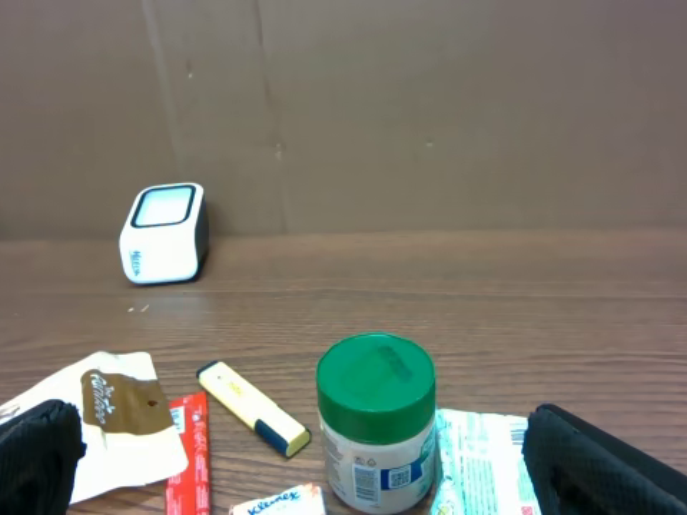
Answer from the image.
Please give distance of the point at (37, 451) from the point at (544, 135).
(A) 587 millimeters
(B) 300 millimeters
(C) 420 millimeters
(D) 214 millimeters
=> A
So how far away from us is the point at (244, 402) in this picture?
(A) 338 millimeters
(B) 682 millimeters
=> A
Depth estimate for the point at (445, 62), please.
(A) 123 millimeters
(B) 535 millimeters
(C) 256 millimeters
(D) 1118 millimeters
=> B
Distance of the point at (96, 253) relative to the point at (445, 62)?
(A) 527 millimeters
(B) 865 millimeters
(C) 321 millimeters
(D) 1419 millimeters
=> A
